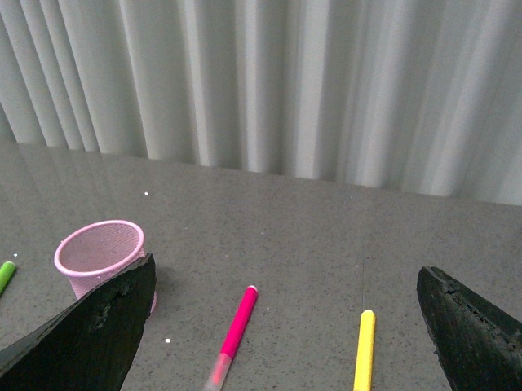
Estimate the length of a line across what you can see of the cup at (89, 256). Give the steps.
Actual size ≈ 8.7 cm
Opposite edges: (63, 274), (137, 226)
Size in pixels = √((137 − 63)² + (274 − 226)²) = 88 px
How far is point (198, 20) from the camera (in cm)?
58.3
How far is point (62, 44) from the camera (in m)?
0.67
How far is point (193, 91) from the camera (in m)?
0.67
